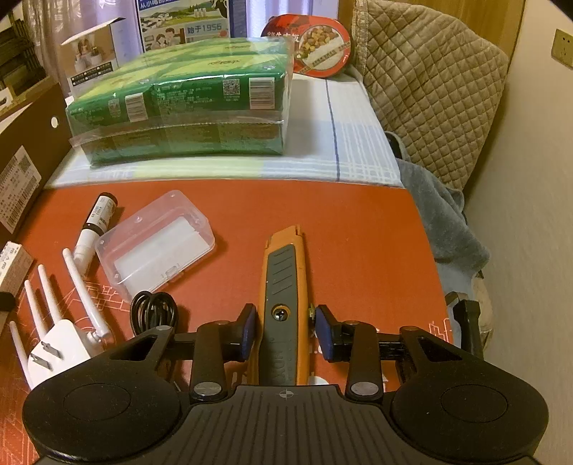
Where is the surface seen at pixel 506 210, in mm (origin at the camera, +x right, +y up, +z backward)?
(598, 99, -541)

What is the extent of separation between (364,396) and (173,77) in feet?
0.95

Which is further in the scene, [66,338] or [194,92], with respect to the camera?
[194,92]

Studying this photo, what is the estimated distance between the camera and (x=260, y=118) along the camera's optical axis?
0.776 ft

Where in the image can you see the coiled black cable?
(154, 311)

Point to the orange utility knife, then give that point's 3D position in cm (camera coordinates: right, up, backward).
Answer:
[285, 286], at (-0.1, -2.2, -14.9)

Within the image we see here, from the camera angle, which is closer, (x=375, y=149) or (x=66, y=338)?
(x=66, y=338)

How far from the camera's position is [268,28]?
1.405ft

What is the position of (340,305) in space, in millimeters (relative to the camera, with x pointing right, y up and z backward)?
(37, -40, -179)

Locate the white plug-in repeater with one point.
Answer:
(54, 343)

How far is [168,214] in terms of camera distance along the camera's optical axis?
0.683ft

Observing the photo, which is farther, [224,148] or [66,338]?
[224,148]

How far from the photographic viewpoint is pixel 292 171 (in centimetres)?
26.2

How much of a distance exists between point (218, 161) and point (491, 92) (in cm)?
67.9

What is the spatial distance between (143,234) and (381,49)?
0.57 metres

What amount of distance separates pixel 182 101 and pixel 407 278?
25.7 cm

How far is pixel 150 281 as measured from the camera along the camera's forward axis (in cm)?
18.3

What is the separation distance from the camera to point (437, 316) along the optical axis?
0.560 ft

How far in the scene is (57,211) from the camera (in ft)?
0.77

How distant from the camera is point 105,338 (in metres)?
0.14
